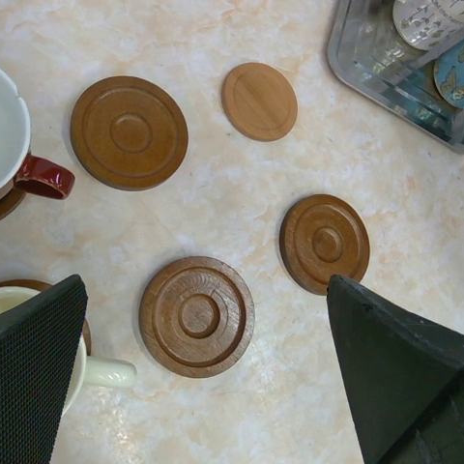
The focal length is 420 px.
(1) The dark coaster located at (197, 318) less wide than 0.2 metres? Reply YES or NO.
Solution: YES
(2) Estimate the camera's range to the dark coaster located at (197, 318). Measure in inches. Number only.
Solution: 15.1
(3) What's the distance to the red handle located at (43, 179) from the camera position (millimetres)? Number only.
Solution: 286
